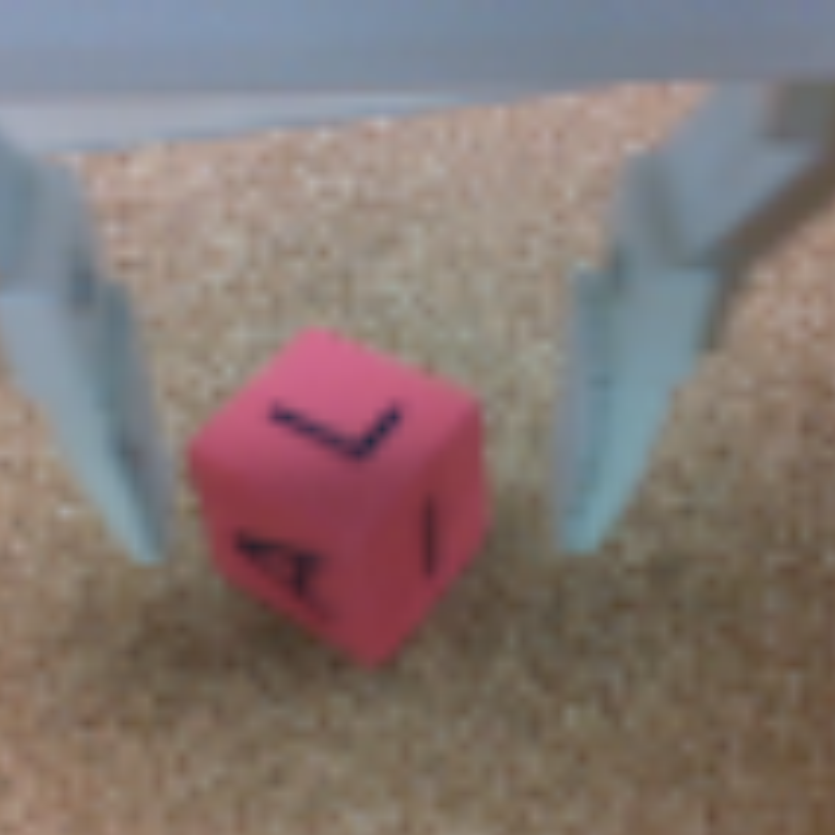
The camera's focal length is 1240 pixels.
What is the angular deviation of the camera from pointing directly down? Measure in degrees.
42 degrees.
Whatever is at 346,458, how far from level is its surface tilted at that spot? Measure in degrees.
10 degrees.
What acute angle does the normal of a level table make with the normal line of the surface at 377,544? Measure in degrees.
89 degrees.
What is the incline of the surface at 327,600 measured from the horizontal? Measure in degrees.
88 degrees.
